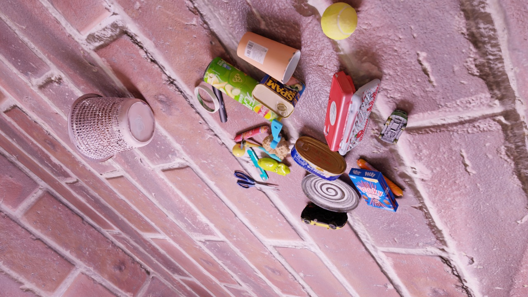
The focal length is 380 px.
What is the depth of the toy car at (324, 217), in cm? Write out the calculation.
Opposite edges: (302, 211), (345, 224)
Physical size across the view ≈ 14.4 cm
Size in pixels = √((345 − 302)² + (224 − 211)²) = 45 px
Distance = focal length × physical size ÷ size in pixels = 380 × 14.4 ÷ 45 = 121.6 cm
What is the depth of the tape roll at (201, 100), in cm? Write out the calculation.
Opposite edges: (197, 85), (216, 112)
Physical size across the view ≈ 8.9 cm
Size in pixels = √((216 − 197)² + (112 − 85)²) = 33 px
Distance = focal length × physical size ÷ size in pixels = 380 × 8.9 ÷ 33 = 102.5 cm
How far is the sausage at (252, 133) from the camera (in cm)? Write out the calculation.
Opposite edges: (234, 139), (269, 127)
Physical size across the view ≈ 10.7 cm
Size in pixels = √((269 − 234)² + (139 − 127)²) = 37 px
Distance = focal length × physical size ÷ size in pixels = 380 × 10.7 ÷ 37 = 109.9 cm
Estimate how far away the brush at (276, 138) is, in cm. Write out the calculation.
Opposite edges: (281, 122), (267, 153)
Physical size across the view ≈ 8.7 cm
Size in pixels = √((281 − 267)² + (153 − 122)²) = 34 px
Distance = focal length × physical size ÷ size in pixels = 380 × 8.7 ÷ 34 = 97.2 cm
